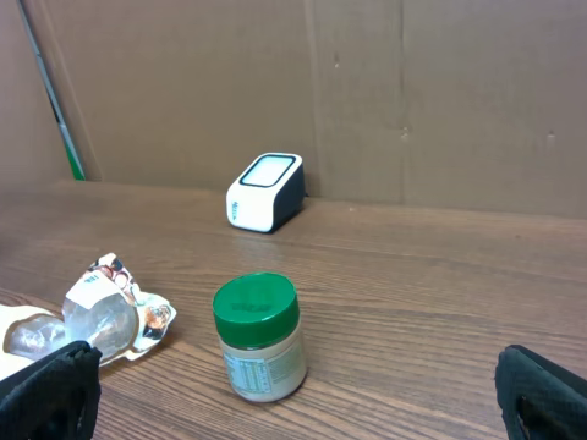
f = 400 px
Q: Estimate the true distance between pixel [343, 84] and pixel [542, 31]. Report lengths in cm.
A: 26.8 cm
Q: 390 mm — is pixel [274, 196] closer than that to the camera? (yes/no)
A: no
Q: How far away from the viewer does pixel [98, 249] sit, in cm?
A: 62.2 cm
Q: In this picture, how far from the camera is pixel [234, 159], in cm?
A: 77.1 cm
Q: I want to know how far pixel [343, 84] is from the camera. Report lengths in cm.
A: 60.8 cm
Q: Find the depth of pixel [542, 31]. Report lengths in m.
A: 0.468 m
